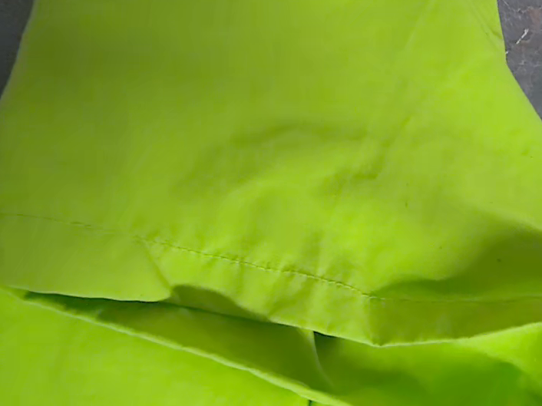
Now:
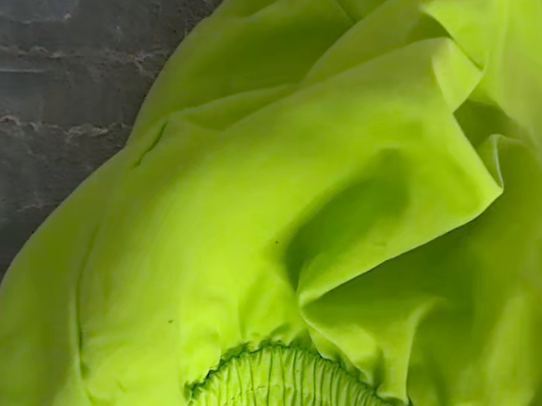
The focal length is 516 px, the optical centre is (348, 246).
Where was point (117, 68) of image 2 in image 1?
hidden
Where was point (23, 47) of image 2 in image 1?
out of view
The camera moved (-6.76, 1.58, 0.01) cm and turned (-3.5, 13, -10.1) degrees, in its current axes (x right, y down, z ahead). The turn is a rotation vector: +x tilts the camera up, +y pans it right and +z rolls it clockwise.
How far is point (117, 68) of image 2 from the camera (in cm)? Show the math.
Same point in image 1: hidden, so can't triangulate
Depth ≈ 16.9 cm
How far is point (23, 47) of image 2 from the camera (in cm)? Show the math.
Same point in image 1: out of view, so can't triangulate
Depth ≈ 14.9 cm
